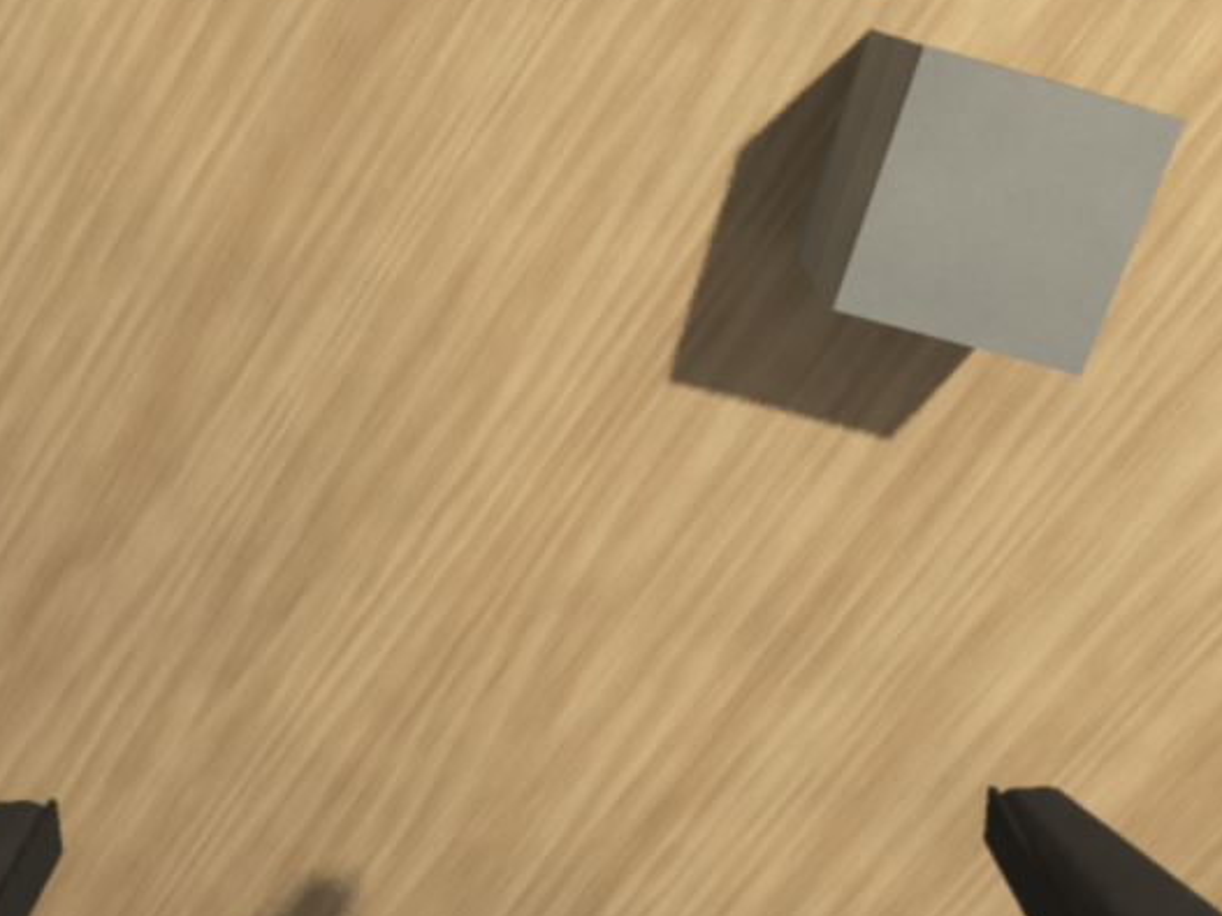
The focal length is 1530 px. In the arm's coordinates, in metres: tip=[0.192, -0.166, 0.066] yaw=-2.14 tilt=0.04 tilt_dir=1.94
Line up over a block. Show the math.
Block: at (982, 202)
Where the gripper would land: (536, 407)
Error right in the picture ≈ 0.062 m
Error up in the picture ≈ 0.040 m
Picture right, in the arm's axes = (cos(yaw), sin(yaw)) = (cos(-2.14), sin(-2.14)) = (-0.539, -0.842)
Picture up, in the arm's axes = (-sin(yaw), cos(yaw)) = (0.842, -0.539)
Move = error right × picture right + error up × picture up = 0.062 × (-0.539, -0.842) + 0.040 × (0.842, -0.539) = (0.000, -0.074) m
Target = tip + move = (0.192, -0.166) + (0.000, -0.074) = (0.192, -0.240) m
Length of the move = √(0.000² + (-0.074)²) = 0.074 m
Already lined up (within 0.02 m)? 0.074 ≥ 0.02, so no
